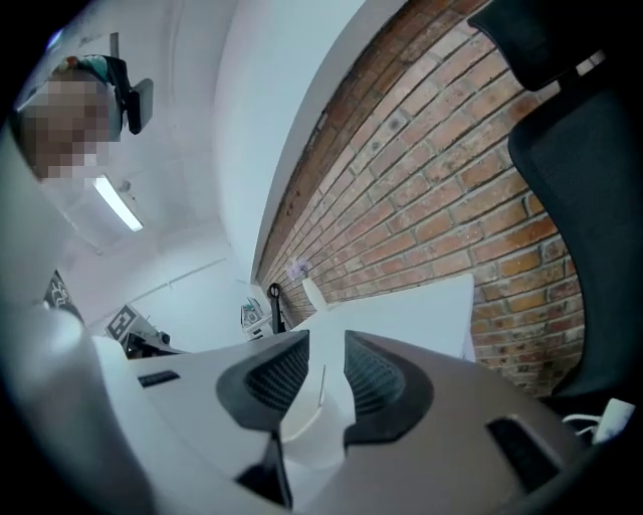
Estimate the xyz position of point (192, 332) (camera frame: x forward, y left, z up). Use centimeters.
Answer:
(211.0, 241.4, -140.3)

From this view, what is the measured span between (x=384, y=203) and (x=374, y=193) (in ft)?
0.160

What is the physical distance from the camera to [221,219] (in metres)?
2.930

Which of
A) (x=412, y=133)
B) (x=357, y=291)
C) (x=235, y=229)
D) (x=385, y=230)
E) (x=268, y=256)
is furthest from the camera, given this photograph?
(x=235, y=229)

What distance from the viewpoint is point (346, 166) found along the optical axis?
0.505 meters

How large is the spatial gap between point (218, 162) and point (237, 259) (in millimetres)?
1926

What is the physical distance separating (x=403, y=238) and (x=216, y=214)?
3.771 metres

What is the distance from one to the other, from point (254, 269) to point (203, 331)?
5.644 feet

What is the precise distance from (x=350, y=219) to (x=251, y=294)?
2.954m

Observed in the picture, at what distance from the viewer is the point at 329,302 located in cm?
96.9

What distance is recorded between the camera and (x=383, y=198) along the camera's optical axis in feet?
1.484

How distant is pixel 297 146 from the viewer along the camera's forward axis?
0.534m

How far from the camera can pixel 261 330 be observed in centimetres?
212.7

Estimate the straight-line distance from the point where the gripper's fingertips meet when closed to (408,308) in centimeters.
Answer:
38.8

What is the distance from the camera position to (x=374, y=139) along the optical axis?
0.387 metres

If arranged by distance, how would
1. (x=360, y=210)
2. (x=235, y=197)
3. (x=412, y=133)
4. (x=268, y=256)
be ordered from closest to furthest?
(x=412, y=133) < (x=360, y=210) < (x=235, y=197) < (x=268, y=256)

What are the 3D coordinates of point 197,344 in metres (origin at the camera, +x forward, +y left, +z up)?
(2.073, 2.305, -1.614)

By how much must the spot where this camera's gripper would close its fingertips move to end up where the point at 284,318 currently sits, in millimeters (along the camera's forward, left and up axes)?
(1808, 507, -775)

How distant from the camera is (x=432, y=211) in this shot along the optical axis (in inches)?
14.01

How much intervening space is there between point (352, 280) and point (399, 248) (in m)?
0.302

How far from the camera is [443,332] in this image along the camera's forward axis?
22.4 cm

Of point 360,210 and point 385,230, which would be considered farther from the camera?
point 360,210

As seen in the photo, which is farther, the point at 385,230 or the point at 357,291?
the point at 357,291

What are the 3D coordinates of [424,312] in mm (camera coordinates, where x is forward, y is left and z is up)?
(323, -250, -138)

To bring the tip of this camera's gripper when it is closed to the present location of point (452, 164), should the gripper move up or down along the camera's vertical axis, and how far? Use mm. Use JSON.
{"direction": "up", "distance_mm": 278}

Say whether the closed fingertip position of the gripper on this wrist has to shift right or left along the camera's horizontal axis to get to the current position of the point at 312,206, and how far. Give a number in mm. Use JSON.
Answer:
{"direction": "left", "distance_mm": 45}

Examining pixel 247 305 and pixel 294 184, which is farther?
pixel 247 305
